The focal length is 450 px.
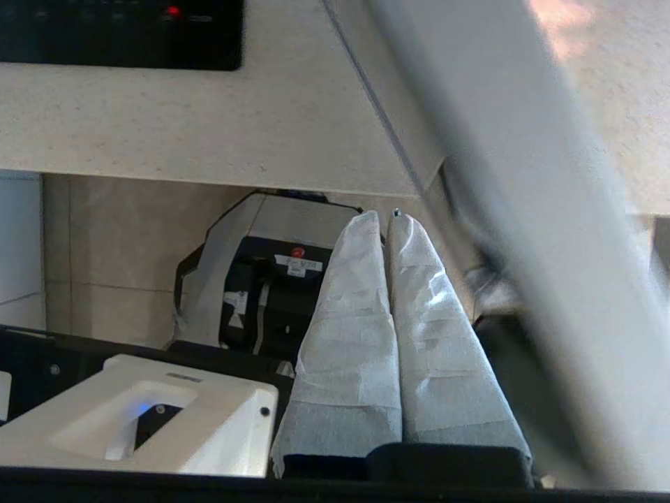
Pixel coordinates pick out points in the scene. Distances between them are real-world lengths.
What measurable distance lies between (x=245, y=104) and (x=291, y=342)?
749 millimetres

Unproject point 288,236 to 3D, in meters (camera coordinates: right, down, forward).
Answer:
(-0.104, -0.034, 1.013)

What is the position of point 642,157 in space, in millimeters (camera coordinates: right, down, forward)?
(258, -79, 374)

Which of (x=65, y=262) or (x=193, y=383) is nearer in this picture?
(x=193, y=383)

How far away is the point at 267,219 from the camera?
101.2cm

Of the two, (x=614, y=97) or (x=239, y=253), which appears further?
(x=239, y=253)

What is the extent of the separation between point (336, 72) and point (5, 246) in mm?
1119

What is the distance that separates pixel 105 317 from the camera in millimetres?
1320

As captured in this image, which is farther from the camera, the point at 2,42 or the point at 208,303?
the point at 208,303

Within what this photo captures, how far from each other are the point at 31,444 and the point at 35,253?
1.096m

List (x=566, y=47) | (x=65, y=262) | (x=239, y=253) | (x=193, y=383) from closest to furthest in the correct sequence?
(x=566, y=47)
(x=193, y=383)
(x=239, y=253)
(x=65, y=262)

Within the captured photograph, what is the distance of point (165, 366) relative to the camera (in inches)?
19.19

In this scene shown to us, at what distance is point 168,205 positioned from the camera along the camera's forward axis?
123.5 centimetres

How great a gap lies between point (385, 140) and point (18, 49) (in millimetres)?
353

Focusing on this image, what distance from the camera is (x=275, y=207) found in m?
1.007

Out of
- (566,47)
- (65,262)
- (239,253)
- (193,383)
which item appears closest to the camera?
(566,47)

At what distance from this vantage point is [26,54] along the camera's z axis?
0.419 meters

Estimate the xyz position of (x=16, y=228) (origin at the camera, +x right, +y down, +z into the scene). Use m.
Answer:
(-0.821, -0.060, 1.155)

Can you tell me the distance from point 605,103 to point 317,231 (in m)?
0.692

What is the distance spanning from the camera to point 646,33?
1.183ft

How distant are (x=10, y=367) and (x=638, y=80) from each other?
0.678 m

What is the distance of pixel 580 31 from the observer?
365 millimetres

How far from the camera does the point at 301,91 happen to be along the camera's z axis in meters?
0.396
